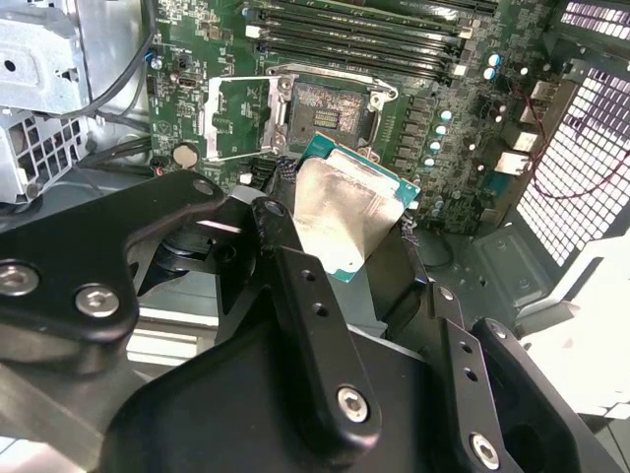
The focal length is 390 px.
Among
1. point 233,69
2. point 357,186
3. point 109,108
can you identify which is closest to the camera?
point 357,186

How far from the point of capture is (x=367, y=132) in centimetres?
31.8

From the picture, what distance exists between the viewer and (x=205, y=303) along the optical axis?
24.8 cm

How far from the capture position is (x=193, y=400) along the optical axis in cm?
5.9

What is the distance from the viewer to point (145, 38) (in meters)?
0.267

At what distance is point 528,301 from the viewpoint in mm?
257

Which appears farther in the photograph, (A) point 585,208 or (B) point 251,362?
(A) point 585,208

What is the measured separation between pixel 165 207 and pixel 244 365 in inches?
1.67

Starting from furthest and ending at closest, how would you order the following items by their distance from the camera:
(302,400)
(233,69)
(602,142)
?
(233,69) → (602,142) → (302,400)

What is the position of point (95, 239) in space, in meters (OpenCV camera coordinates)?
(-0.041, 0.001, 0.073)

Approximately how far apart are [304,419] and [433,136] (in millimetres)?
299

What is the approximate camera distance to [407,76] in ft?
0.965

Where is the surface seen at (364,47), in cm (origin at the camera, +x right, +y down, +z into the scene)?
(3.7, -13.5, 28.2)

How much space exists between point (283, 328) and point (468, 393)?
38 mm

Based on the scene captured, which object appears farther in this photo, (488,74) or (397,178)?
(488,74)

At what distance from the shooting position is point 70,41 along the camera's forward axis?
0.214 meters

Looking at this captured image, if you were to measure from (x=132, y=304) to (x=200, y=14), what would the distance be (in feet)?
0.893

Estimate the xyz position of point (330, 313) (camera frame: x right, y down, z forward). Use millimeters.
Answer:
(3, 16, 78)

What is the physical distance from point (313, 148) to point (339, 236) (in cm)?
3.4

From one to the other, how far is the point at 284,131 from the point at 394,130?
0.089 meters

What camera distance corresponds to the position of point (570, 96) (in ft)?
0.876

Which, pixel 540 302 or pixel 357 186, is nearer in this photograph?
pixel 357 186

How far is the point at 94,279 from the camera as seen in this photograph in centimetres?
6.5
